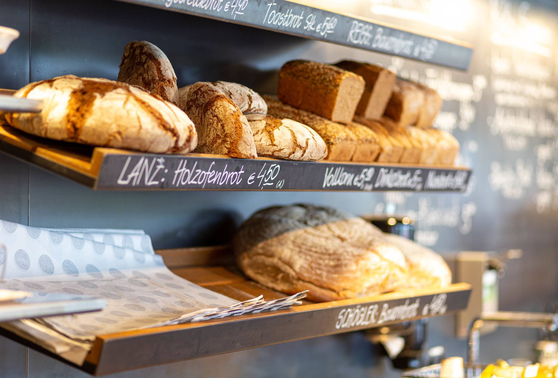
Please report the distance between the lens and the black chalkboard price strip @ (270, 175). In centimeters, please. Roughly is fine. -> 155 centimeters
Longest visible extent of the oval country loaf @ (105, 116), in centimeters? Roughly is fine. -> 30 centimeters
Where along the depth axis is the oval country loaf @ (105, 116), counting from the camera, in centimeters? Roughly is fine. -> 132 centimeters
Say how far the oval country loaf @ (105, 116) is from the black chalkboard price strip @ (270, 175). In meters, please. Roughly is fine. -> 0.36 meters
